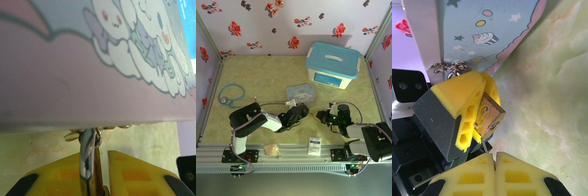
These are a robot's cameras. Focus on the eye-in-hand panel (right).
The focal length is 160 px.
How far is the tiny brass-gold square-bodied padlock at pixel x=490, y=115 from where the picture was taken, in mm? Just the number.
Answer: 124
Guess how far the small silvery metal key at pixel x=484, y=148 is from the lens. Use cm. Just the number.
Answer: 15.4
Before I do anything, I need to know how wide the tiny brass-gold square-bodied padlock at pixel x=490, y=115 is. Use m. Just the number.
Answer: 0.020
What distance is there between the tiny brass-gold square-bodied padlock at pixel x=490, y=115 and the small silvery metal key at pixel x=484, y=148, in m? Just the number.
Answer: 0.047
